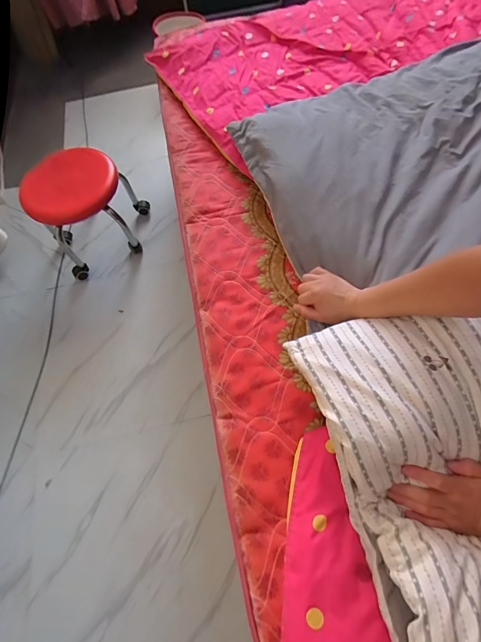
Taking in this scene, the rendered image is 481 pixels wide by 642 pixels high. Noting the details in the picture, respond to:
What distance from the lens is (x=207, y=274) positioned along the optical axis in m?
0.691

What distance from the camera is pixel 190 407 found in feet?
3.440

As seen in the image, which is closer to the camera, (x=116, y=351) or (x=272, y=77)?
(x=272, y=77)

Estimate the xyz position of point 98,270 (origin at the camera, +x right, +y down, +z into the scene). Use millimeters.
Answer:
(-566, -199, 1296)

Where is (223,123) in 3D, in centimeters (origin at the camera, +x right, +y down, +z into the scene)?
(-4.6, -53.1, 87.6)

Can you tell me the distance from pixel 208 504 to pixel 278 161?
35.33 inches

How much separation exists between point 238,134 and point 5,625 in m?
1.359

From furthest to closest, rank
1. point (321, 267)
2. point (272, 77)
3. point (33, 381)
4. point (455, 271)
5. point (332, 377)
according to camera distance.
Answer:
1. point (33, 381)
2. point (272, 77)
3. point (321, 267)
4. point (332, 377)
5. point (455, 271)

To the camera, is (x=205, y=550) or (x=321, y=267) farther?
(x=205, y=550)

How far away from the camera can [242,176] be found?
0.823 meters

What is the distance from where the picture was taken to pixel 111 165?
1144 mm

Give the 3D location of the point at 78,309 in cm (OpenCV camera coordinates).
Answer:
(-60.2, -4.3, 120.6)

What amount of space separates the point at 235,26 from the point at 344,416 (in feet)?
4.254

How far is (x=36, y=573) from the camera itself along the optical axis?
0.868 meters

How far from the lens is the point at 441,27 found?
1.039m

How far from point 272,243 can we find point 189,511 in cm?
75.4

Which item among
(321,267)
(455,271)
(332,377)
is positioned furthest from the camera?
(321,267)

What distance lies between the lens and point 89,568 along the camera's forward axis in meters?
0.866

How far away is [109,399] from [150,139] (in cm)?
119.2

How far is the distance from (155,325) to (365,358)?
2.981 ft

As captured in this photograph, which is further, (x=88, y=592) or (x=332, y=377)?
(x=88, y=592)

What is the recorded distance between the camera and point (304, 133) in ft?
2.370

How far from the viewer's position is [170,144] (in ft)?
2.950
